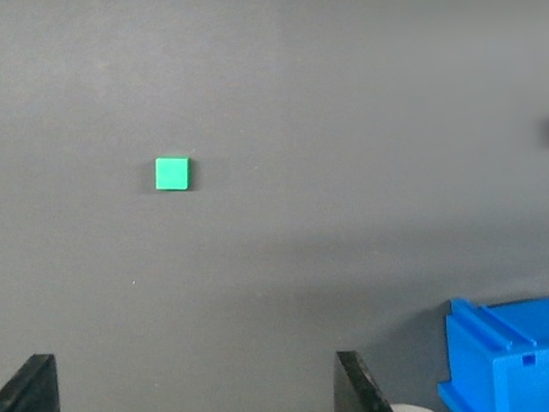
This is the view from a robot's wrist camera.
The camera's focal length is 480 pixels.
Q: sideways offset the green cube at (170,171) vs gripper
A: 0.057 m left
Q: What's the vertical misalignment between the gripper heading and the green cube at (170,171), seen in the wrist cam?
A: 0.067 m up
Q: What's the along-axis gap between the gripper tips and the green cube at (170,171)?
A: 0.398 m
